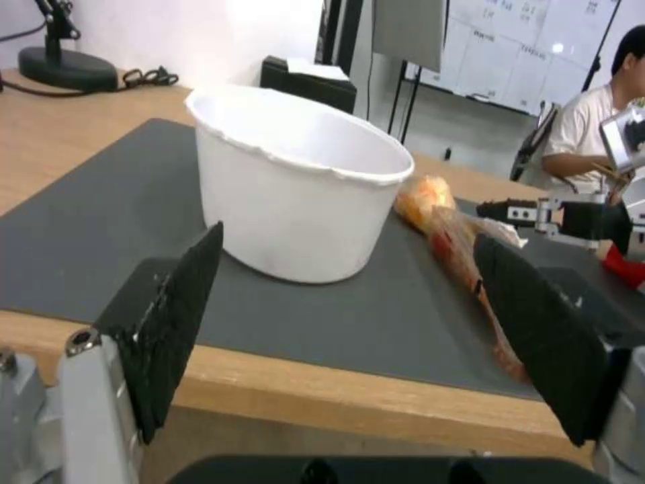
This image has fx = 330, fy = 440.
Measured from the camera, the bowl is 267mm away.
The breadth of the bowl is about 181mm.
